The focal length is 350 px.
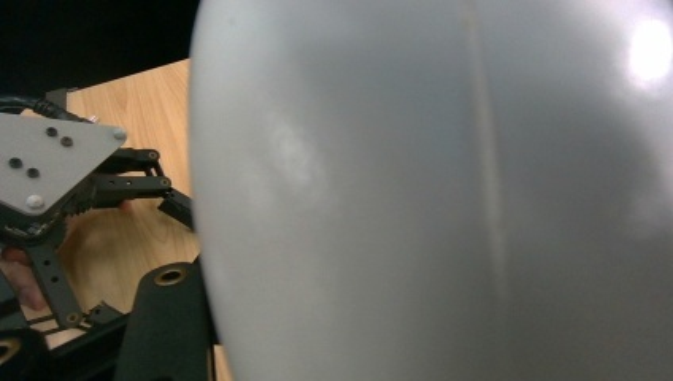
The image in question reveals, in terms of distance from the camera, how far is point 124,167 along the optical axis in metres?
0.244

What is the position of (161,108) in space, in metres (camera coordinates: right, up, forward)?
(-0.192, 0.090, 0.378)

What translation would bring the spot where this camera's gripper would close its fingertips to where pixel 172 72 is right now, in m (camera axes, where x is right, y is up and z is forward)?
(-0.211, 0.152, 0.311)

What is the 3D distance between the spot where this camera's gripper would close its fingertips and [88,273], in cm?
24.9

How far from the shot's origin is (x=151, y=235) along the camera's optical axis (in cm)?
27.7

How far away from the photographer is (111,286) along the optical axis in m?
0.250

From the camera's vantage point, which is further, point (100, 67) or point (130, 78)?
point (100, 67)

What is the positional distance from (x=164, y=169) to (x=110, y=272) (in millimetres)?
104

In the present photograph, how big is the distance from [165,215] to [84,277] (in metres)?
0.071

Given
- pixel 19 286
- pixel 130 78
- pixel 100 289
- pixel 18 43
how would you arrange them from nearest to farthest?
1. pixel 19 286
2. pixel 100 289
3. pixel 130 78
4. pixel 18 43

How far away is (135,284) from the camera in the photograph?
250 mm

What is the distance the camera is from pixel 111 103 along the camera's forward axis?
38.5 cm

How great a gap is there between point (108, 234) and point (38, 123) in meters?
0.141

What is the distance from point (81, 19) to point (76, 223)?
0.909 m

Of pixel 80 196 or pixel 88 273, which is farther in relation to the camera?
pixel 88 273

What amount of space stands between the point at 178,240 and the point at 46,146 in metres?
0.128

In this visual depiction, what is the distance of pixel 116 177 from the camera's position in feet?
0.759

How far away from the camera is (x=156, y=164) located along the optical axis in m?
0.258

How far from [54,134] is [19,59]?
40.44 inches

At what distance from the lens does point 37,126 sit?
162mm

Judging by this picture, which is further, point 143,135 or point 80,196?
point 143,135

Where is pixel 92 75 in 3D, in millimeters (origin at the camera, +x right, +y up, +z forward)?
(-707, 334, 995)

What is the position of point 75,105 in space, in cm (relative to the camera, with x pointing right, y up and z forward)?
(-29.4, 9.5, 38.6)

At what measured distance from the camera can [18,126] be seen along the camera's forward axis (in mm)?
157

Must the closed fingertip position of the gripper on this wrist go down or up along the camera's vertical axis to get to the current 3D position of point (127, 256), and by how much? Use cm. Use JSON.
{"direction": "down", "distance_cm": 4.5}

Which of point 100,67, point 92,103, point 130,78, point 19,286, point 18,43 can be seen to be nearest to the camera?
point 19,286
